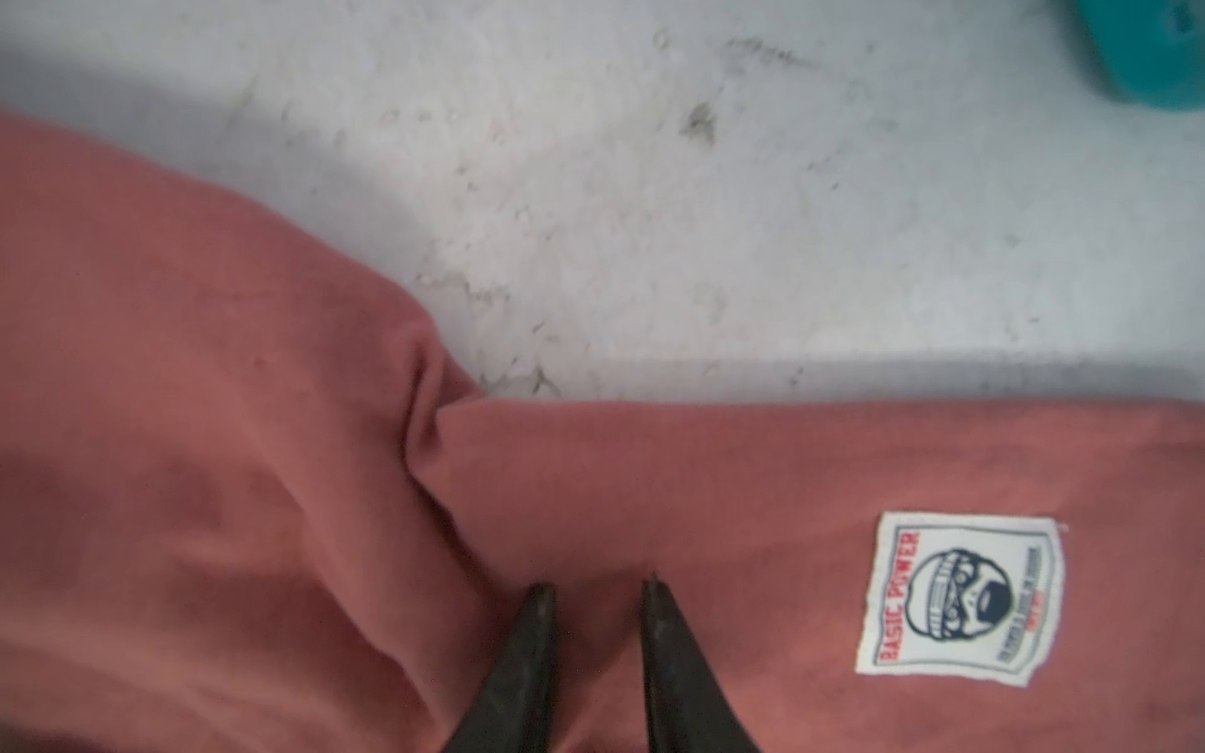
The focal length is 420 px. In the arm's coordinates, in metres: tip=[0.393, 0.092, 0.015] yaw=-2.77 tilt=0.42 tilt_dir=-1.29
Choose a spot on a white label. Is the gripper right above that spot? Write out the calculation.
White label: pixel (964, 597)
Spot straight below the gripper: (597, 612)
Offset right in the picture ≈ 0.082 m
Offset up in the picture ≈ 0.004 m
Picture right, in the arm's axes = (cos(yaw), sin(yaw)) = (cos(-2.77), sin(-2.77)) = (-0.932, -0.363)
Picture up, in the arm's axes = (-sin(yaw), cos(yaw)) = (0.363, -0.932)
Move = offset right × picture right + offset up × picture up = 0.082 × (-0.932, -0.363) + 0.004 × (0.363, -0.932) = (-0.075, -0.033) m
Target = tip + move = (0.393, 0.092) + (-0.075, -0.033) = (0.318, 0.059) m
Length of the move = √((-0.075)² + (-0.033)²) = 0.082 m
Lined up (within 0.02 m)? 0.082 ≥ 0.02, so no
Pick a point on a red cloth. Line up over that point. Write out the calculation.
Red cloth: pixel (248, 519)
Spot straight below the gripper: (597, 612)
Offset right in the picture ≈ -0.073 m
Offset up in the picture ≈ 0.022 m
Picture right, in the arm's axes = (cos(yaw), sin(yaw)) = (cos(-2.77), sin(-2.77)) = (-0.932, -0.363)
Picture up, in the arm's axes = (-sin(yaw), cos(yaw)) = (0.363, -0.932)
Move = offset right × picture right + offset up × picture up = -0.073 × (-0.932, -0.363) + 0.022 × (0.363, -0.932) = (0.076, 0.006) m
Target = tip + move = (0.393, 0.092) + (0.076, 0.006) = (0.469, 0.098) m
Length of the move = √(0.076² + 0.006²) = 0.076 m
Lined up to begin with (within 0.02 m)? 0.076 ≥ 0.02, so no
